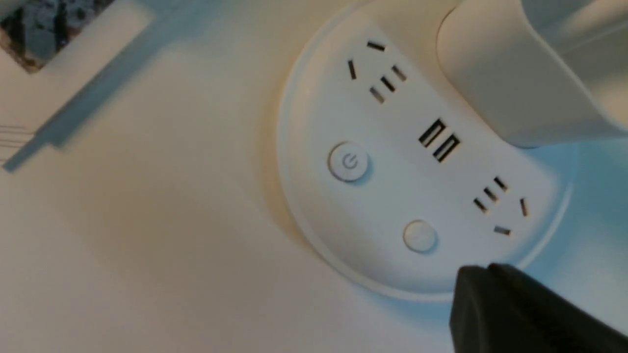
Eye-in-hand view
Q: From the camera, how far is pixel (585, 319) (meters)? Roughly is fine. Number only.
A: 0.09
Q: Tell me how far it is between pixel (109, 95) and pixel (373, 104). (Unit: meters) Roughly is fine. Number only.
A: 0.11
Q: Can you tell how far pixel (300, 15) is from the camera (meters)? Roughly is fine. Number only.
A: 0.20
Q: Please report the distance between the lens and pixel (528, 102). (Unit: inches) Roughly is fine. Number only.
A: 6
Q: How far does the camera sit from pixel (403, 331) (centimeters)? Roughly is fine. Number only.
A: 21
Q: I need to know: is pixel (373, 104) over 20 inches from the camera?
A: no
